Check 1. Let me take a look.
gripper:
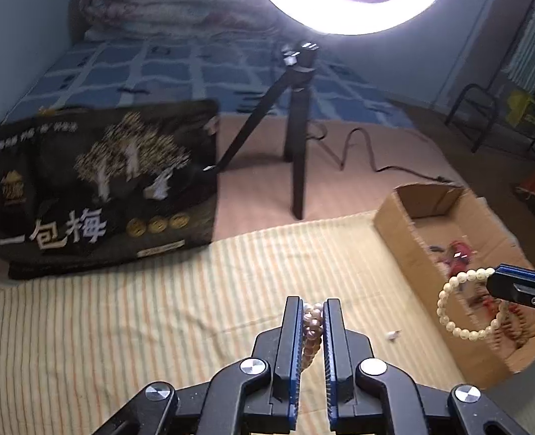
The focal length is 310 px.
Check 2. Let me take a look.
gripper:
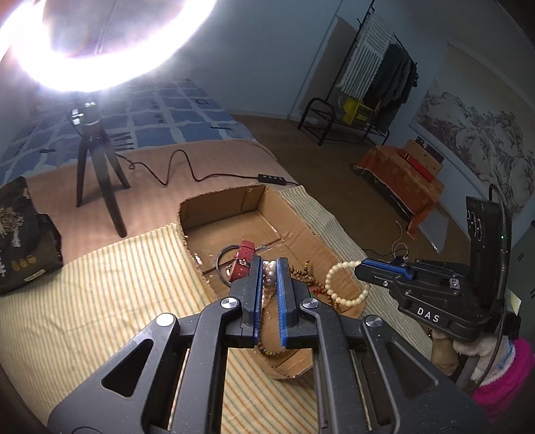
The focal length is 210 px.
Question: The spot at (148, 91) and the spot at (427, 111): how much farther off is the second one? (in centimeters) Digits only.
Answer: 127.1

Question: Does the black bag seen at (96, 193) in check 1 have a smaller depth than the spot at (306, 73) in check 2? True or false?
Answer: true

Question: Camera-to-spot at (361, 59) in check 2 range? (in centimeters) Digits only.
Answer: 134.5

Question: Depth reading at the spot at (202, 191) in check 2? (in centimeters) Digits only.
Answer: 39.2

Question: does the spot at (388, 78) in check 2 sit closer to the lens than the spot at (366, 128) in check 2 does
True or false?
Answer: true

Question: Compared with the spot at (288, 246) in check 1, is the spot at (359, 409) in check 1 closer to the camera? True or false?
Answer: true

